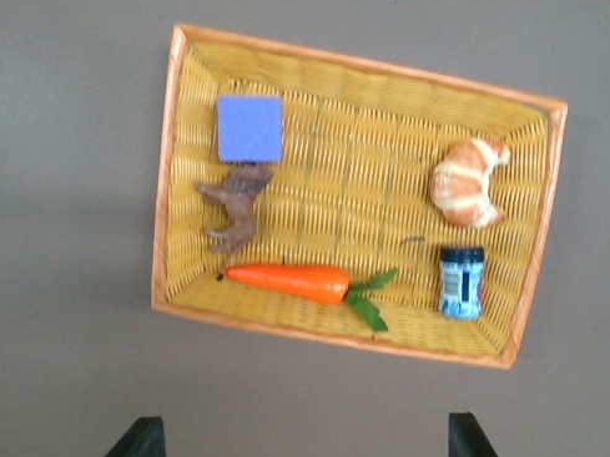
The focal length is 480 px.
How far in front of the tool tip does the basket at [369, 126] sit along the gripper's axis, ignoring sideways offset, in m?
Estimated 0.385 m.
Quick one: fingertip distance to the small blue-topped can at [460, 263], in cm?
Around 38.2 cm, I'd say.
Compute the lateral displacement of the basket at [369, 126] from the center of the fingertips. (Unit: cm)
Best guess: 4.6 cm to the right.
